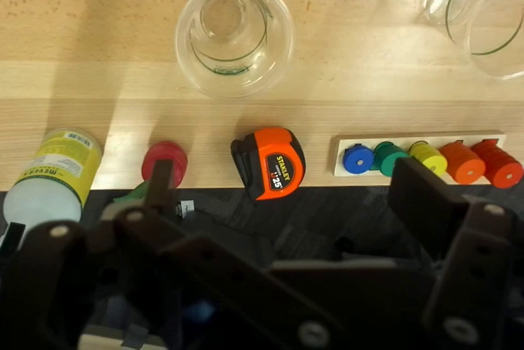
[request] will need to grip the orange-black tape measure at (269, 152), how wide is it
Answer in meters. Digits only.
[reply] 0.077
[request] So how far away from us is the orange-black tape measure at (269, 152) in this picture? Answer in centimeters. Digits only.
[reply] 43.9
